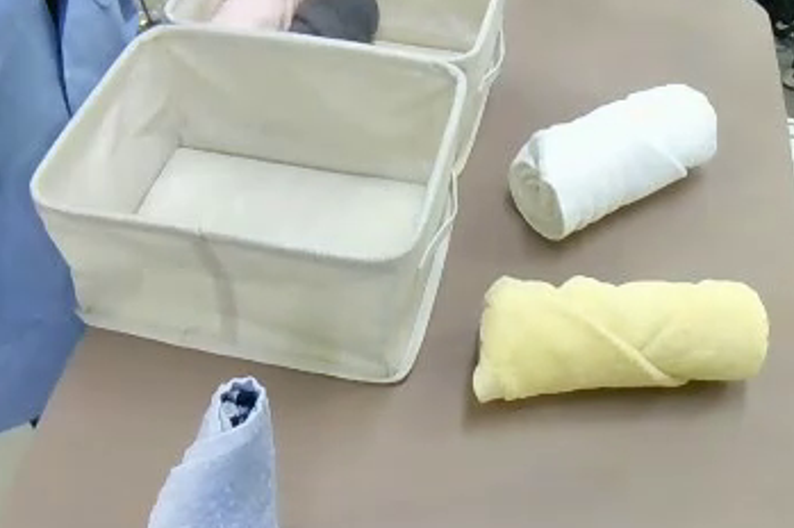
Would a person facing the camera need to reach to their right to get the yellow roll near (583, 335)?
No.
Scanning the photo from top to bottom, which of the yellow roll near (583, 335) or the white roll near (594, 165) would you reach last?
The yellow roll.
